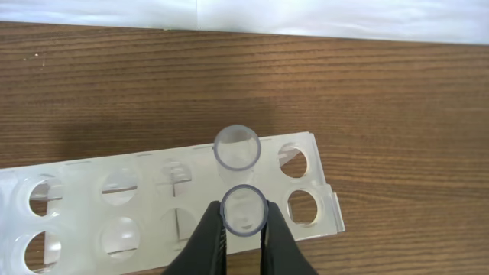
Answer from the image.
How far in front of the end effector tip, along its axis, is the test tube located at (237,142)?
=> Around 4.1 centimeters to go.
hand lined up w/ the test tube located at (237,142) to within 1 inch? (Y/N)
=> Y
